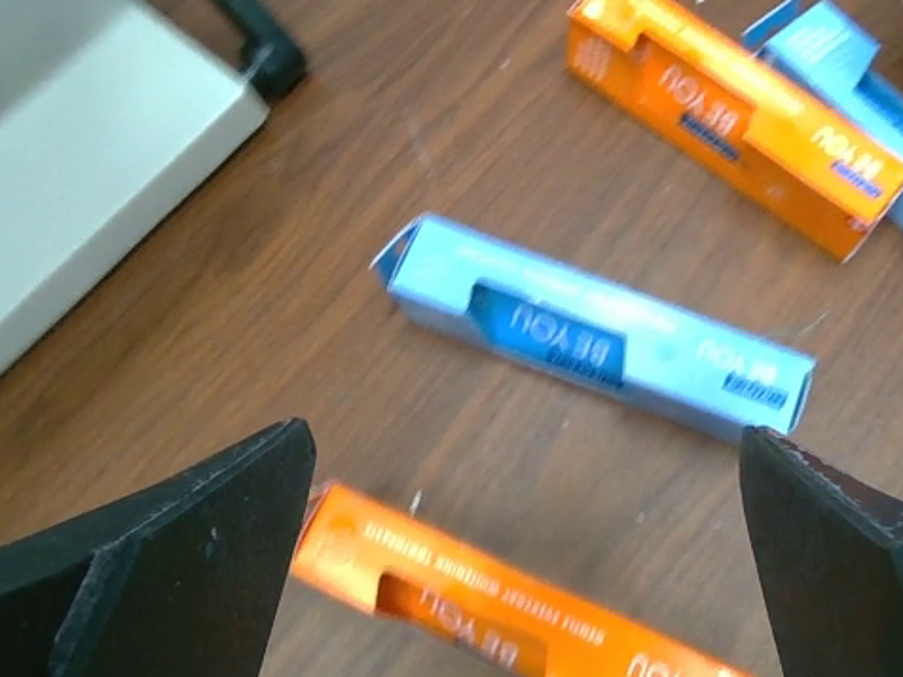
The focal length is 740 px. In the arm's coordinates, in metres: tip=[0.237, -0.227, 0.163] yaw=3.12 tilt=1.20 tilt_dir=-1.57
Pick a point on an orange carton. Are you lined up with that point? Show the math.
Orange carton: at (600, 666)
Where the gripper would land if lowered straight down: (557, 517)
Error right in the picture: about 0.016 m
Error up in the picture: about -0.051 m
Picture right, in the arm's axes = (cos(yaw), sin(yaw)) = (cos(3.12), sin(3.12)) = (-1.000, 0.022)
Picture up, in the arm's axes = (-sin(yaw), cos(yaw)) = (-0.022, -1.000)
Move = error right * picture right + error up * picture up = 0.016 * (-1.000, 0.022) + (-0.051) * (-0.022, -1.000) = (-0.015, 0.051) m
New position = tip + move = (0.237, -0.227) + (-0.015, 0.051) = (0.222, -0.176) m
Length of the move = sqrt((-0.015)^2 + 0.051^2) = 0.053 m
Lined up (within 0.02 m)? 0.053 >= 0.02, so no
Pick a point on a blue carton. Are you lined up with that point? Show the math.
Blue carton: at (558, 319)
Where the gripper would land if lowered straight down: (557, 517)
Error right in the picture: about 0.002 m
Error up in the picture: about 0.070 m
Picture right, in the arm's axes = (cos(yaw), sin(yaw)) = (cos(3.12), sin(3.12)) = (-1.000, 0.022)
Picture up, in the arm's axes = (-sin(yaw), cos(yaw)) = (-0.022, -1.000)
Move = error right * picture right + error up * picture up = 0.002 * (-1.000, 0.022) + 0.070 * (-0.022, -1.000) = (-0.004, -0.070) m
New position = tip + move = (0.237, -0.227) + (-0.004, -0.070) = (0.233, -0.297) m
Length of the move = sqrt((-0.004)^2 + (-0.070)^2) = 0.070 m
Lined up (within 0.02 m)? 0.070 >= 0.02, so no
